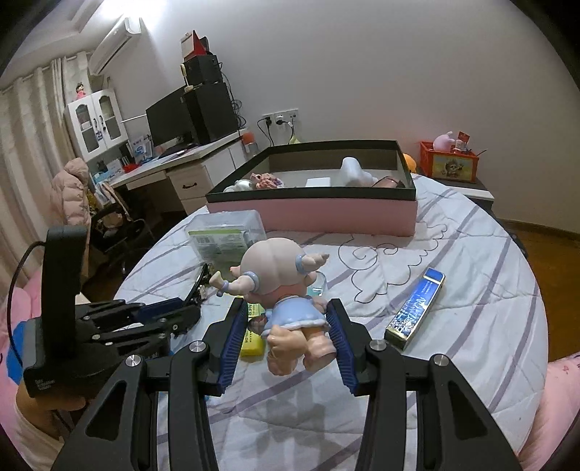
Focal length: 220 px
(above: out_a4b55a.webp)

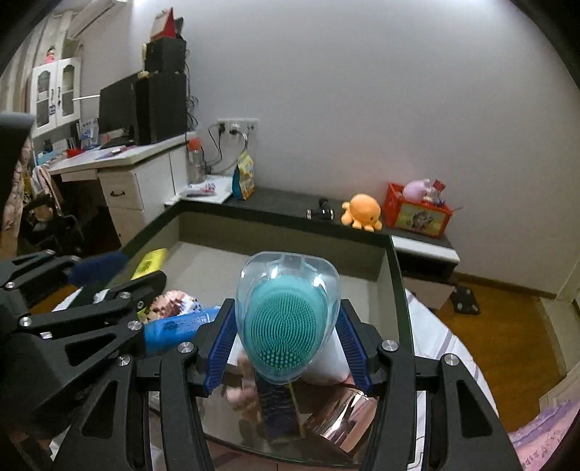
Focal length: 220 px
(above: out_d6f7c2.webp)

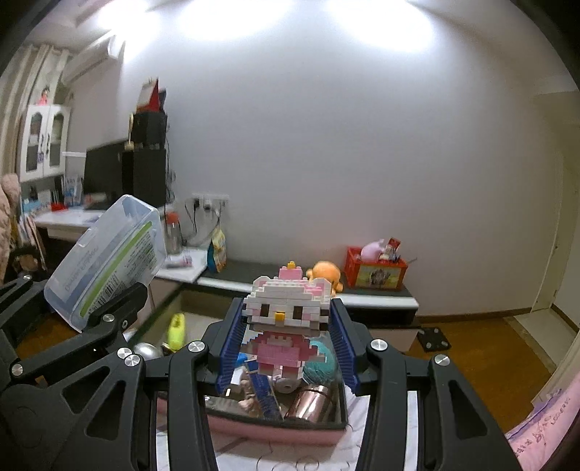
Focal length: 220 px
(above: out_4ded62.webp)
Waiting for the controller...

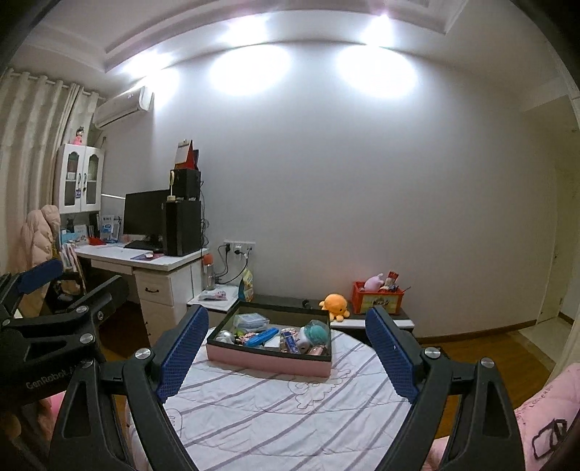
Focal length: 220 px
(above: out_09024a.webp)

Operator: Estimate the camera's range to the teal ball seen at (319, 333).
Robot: I'd say 48.5 cm.
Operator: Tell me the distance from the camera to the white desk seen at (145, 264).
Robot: The white desk seen at (145, 264) sits about 113.5 cm away.
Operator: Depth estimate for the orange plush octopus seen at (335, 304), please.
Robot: About 127.7 cm from the camera.
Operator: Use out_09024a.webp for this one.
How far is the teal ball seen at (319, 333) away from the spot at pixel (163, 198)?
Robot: approx 149.2 cm
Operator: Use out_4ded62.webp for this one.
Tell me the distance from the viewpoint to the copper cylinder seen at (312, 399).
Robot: Maybe 19.8 cm.
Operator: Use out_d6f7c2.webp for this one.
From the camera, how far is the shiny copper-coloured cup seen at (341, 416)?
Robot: About 10.2 cm.
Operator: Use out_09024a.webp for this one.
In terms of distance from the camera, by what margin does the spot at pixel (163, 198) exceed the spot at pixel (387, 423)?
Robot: by 118.8 cm
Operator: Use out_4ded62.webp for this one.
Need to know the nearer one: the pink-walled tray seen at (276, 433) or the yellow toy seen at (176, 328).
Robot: The pink-walled tray is closer.
